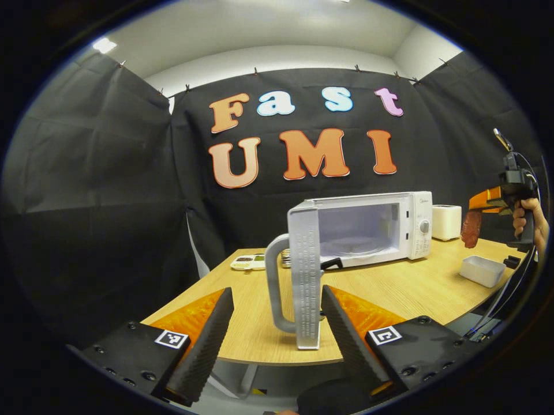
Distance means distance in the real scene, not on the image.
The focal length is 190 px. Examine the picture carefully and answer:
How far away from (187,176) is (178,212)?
0.263 m

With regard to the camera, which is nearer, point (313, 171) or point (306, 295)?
point (306, 295)

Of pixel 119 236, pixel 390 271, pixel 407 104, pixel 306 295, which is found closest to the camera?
pixel 306 295

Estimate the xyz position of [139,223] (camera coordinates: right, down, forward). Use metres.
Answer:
(-0.621, 0.081, 0.668)

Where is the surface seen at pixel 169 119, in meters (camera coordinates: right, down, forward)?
(-0.740, -0.708, 0.990)

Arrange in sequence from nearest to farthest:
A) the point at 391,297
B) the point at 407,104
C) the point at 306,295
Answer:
1. the point at 306,295
2. the point at 391,297
3. the point at 407,104

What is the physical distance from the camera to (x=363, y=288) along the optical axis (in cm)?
39.9

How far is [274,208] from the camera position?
1.019m

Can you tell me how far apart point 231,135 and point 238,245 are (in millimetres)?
767

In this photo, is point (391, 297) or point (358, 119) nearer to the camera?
point (391, 297)

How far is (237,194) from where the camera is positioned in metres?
1.042

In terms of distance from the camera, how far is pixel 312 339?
18.2cm

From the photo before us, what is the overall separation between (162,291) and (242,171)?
2.902ft

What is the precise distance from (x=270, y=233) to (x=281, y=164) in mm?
447

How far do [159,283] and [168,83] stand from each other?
1895 mm

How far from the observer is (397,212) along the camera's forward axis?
0.516 m

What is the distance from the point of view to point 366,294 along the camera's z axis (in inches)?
14.35

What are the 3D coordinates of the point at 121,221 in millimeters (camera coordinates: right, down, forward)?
(-641, 65, 560)

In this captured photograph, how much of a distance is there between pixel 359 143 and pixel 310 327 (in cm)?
102.9

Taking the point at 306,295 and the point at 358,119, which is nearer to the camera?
the point at 306,295

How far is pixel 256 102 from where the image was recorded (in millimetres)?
980

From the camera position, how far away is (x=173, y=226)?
0.912 meters

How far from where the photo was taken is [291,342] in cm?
24.0
